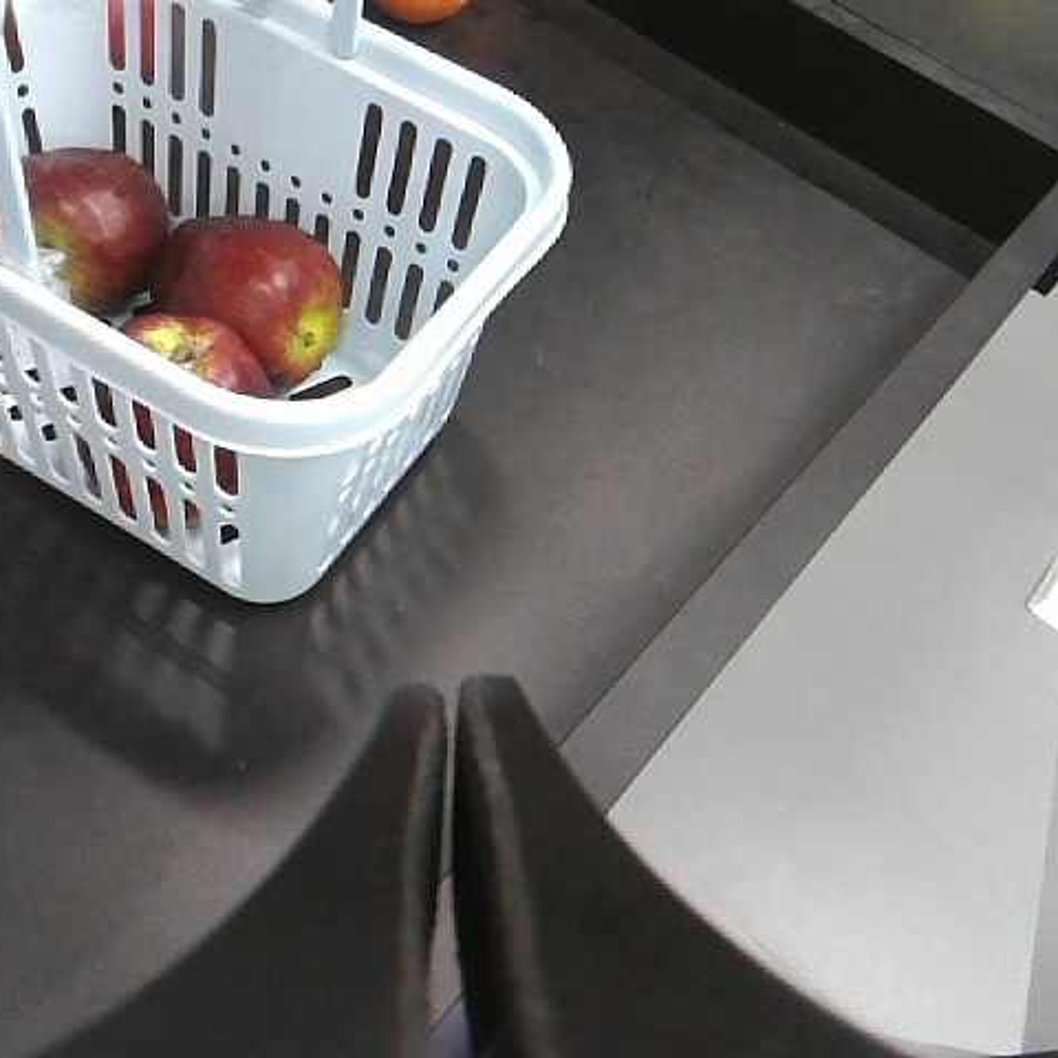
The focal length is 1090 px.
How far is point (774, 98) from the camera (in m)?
0.723
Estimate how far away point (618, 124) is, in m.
0.695
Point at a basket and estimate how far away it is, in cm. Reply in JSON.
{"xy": [270, 109], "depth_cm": 47.0}
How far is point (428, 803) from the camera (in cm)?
9.0
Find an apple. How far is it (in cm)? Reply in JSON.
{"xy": [254, 274], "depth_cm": 45.8}
